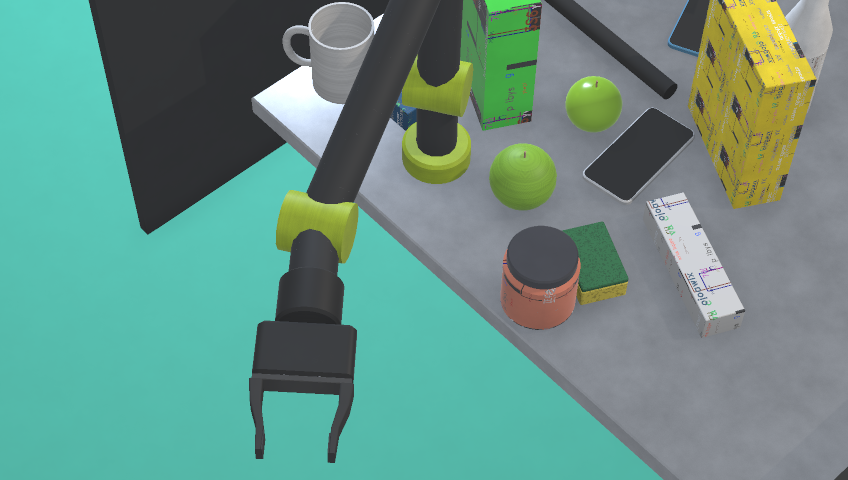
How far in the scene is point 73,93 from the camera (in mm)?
2875

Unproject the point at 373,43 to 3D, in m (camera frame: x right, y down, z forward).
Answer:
(-0.053, -0.205, 1.659)

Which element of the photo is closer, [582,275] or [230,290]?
[582,275]

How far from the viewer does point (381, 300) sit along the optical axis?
8.566 ft

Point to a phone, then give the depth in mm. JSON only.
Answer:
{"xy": [638, 156], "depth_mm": 1964}

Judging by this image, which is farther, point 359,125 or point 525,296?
point 525,296

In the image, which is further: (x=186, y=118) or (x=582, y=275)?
(x=186, y=118)

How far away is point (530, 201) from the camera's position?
188.1cm

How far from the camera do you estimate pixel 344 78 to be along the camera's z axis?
198.4 centimetres

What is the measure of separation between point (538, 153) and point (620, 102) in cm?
15.1

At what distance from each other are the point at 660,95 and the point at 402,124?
0.331m

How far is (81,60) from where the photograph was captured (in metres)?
2.923

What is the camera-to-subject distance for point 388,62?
1.645m

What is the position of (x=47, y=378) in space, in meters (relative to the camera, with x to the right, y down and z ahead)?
(-0.596, 0.219, 2.518)

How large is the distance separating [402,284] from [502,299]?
2.686 feet

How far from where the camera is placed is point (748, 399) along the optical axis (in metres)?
1.768

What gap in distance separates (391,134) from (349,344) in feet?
1.639

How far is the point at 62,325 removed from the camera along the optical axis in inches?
101.49

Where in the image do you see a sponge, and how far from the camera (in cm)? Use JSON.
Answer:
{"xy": [597, 264], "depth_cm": 183.6}
